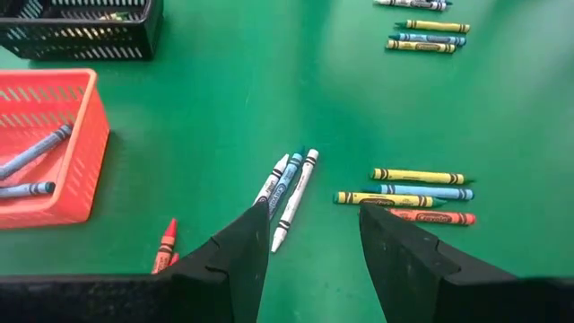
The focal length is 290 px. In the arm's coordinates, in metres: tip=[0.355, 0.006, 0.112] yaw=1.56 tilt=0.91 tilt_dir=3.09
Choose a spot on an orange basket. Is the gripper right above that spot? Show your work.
Orange basket: at (76, 147)
Going straight down, the gripper lands at: (295, 276)
Gap right in the image ≈ -0.148 m
Gap up in the image ≈ 0.067 m
Image right, in the arm's axes = (cos(yaw), sin(yaw)) = (cos(1.56), sin(1.56)) = (0.011, 1.000)
Image up, in the arm's axes = (-sin(yaw), cos(yaw)) = (-1.000, 0.011)
Move = gap right × image right + gap up × image up = -0.148 × (0.011, 1.000) + 0.067 × (-1.000, 0.011) = (-0.069, -0.147) m
Goal = tip + move = (0.355, 0.006) + (-0.069, -0.147) = (0.286, -0.141) m
Length of the move = √((-0.069)² + (-0.147)²) = 0.162 m
Lined up (within 0.02 m)? 0.162 ≥ 0.02, so no
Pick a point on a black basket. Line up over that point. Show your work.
Black basket: at (81, 32)
Going straight down, the gripper lands at: (295, 276)
Gap right in the image ≈ -0.198 m
Gap up in the image ≈ 0.198 m
Image right, in the arm's axes = (cos(yaw), sin(yaw)) = (cos(1.56), sin(1.56)) = (0.011, 1.000)
Image up, in the arm's axes = (-sin(yaw), cos(yaw)) = (-1.000, 0.011)
Move = gap right × image right + gap up × image up = -0.198 × (0.011, 1.000) + 0.198 × (-1.000, 0.011) = (-0.200, -0.196) m
Goal = tip + move = (0.355, 0.006) + (-0.200, -0.196) = (0.155, -0.190) m
Length of the move = √((-0.200)² + (-0.196)²) = 0.280 m
Lined up before the move (within 0.02 m)? 0.280 ≥ 0.02, so no
